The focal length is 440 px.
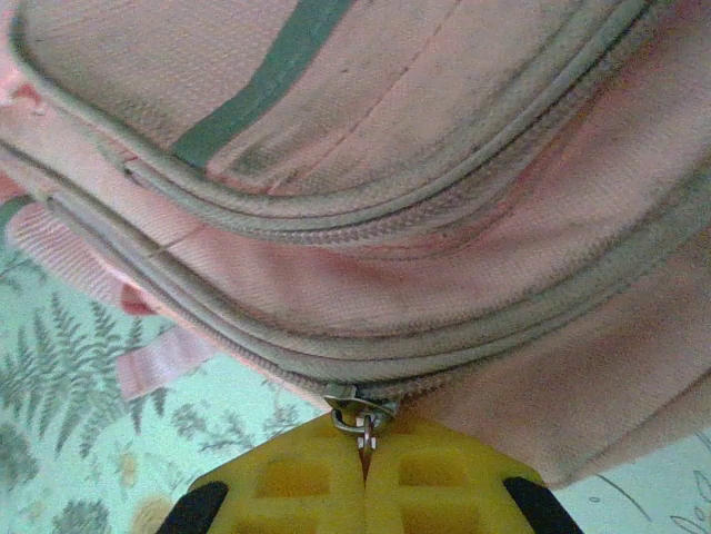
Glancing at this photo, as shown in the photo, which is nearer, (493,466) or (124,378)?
(493,466)

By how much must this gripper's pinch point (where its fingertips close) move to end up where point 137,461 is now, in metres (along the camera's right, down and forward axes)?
(-0.124, 0.072, 0.145)

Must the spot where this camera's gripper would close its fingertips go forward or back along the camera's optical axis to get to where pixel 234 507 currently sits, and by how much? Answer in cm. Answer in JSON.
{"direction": "back", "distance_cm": 3.6}

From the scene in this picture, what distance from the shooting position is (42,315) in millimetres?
281

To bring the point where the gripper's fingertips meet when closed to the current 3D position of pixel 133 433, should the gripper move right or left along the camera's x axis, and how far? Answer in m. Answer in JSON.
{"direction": "left", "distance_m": 0.128}

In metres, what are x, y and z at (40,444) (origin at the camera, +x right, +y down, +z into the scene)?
(-0.198, 0.111, 0.267)

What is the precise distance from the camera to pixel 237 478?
0.211ft

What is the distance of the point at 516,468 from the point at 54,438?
29.9 centimetres

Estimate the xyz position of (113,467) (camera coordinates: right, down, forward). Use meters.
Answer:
(-0.139, 0.114, 0.244)

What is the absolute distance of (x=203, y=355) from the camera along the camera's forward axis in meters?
0.231

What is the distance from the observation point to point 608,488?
158 millimetres

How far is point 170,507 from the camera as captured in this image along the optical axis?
22.6 centimetres

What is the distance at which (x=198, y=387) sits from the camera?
230 mm

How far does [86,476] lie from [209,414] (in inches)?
3.82

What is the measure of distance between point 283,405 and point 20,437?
0.642ft

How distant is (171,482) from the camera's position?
0.228m

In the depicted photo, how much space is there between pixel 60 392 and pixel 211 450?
4.72 inches

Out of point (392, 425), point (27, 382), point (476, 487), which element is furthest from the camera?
point (27, 382)

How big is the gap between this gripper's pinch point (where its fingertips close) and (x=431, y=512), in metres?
0.036

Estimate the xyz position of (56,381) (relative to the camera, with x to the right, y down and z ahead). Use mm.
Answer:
(-190, 72, 269)

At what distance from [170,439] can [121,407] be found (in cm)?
4.0

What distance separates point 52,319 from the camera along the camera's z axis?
0.278m

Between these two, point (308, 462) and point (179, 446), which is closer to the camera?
point (308, 462)

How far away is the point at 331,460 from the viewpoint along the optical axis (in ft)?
0.230

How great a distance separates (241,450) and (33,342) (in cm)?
17.3

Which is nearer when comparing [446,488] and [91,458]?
[446,488]

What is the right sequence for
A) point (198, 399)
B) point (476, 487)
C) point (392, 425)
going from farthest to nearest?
point (198, 399) → point (392, 425) → point (476, 487)
